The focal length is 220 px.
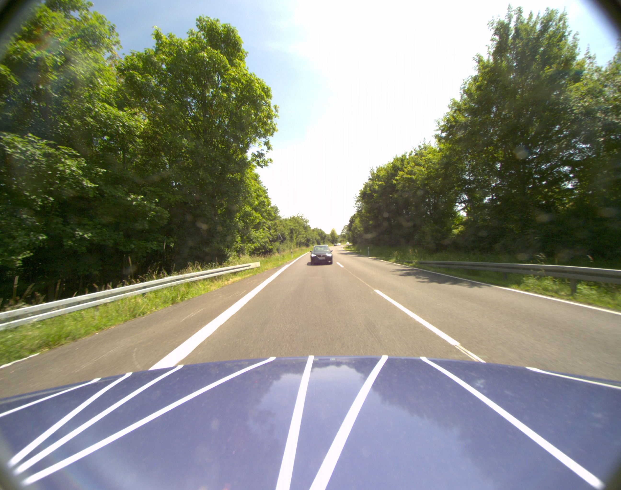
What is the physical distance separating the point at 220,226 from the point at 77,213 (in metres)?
6.43

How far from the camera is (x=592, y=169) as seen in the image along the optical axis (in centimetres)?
944

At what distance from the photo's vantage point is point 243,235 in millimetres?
20551

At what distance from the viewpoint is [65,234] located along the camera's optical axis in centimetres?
812

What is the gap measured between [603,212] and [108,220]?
20119mm

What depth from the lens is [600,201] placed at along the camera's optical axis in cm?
829

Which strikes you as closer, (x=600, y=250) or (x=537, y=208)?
(x=600, y=250)

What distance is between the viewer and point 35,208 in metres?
7.63

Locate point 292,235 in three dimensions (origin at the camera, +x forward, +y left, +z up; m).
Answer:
(51.37, 4.55, 2.88)

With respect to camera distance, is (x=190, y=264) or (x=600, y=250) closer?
(x=600, y=250)

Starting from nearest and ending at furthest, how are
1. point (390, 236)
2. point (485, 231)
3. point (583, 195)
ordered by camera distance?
point (583, 195)
point (485, 231)
point (390, 236)

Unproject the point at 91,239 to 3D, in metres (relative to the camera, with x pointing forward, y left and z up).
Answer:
(8.68, 8.76, 0.32)

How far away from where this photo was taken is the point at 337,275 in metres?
12.2

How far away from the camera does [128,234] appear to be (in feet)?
34.1

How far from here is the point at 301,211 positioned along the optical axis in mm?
77651

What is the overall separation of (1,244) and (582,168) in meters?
21.2

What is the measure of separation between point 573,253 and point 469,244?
5719 millimetres

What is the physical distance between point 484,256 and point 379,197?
19.6m

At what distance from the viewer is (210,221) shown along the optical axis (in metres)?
14.1

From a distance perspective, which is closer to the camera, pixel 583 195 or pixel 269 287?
pixel 269 287

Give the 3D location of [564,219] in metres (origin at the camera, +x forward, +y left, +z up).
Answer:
(9.64, -11.16, 1.23)

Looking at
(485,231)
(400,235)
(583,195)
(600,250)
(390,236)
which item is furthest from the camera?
(390,236)

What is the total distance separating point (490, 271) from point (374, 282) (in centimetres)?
422
